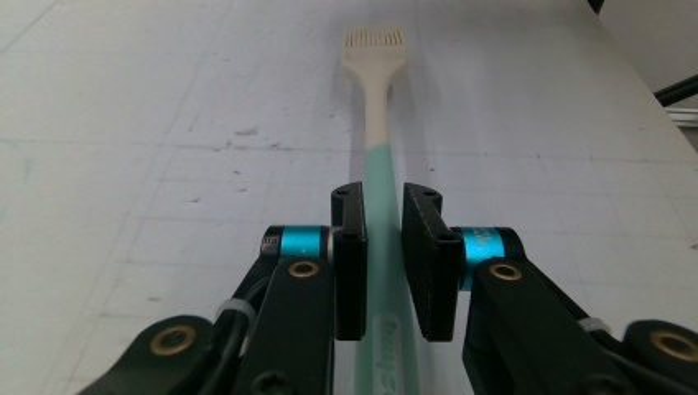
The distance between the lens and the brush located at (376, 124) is 14 cm.
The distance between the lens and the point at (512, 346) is 5 cm.
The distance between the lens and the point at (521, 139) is 17 cm.
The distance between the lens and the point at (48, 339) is 12 cm.
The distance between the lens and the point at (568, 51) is 21 cm.
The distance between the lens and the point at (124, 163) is 16 cm.
